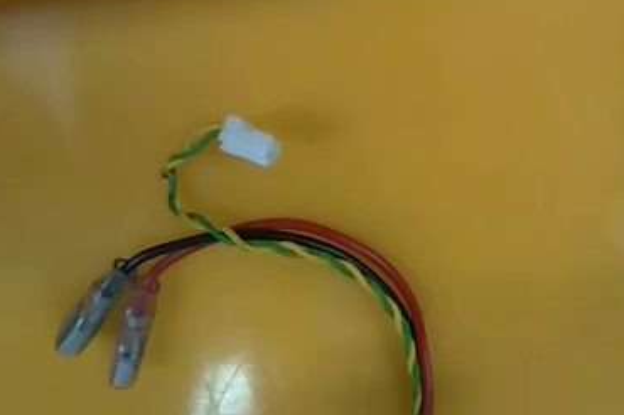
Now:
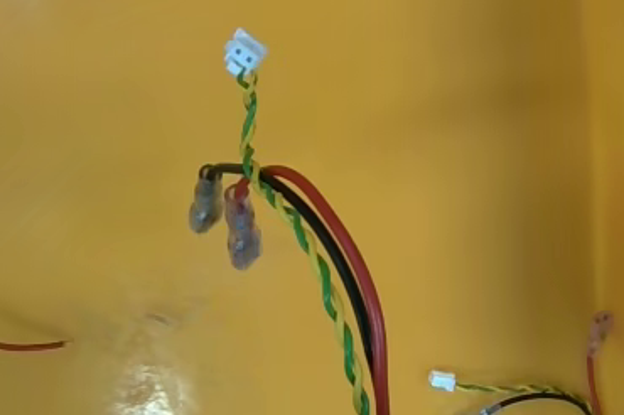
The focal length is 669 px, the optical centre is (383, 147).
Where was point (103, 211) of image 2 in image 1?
[168, 407]
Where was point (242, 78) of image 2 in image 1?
moved
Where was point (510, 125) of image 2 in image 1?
out of view
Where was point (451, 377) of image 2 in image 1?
out of view
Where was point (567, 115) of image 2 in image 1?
out of view
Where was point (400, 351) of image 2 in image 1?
out of view
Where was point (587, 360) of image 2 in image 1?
out of view
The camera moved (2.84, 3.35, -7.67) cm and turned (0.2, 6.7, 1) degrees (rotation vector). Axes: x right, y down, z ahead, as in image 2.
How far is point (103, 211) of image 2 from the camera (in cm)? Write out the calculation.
In image 1: (168, 407)
Lens distortion: small
With the camera's turn undone = (168, 407) rotated by (-0.2, -6.7, -1) degrees = (82, 426)
Shift in y = 426 - 211 = 215 px
Pixels from centre = 426 - 147 = 279 px
Depth = (focal length * move down - pixels from centre * move ahead) / shift = (669 * 3.35 - 279 * (-7.67)) / 215 = (2241.15 - (-2139.93)) / 215 = 4381.08 / 215 = 20.4 cm
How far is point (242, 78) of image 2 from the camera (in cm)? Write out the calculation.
In image 1: it moved, so can't triangulate
Estimated depth ~ 19.1 cm
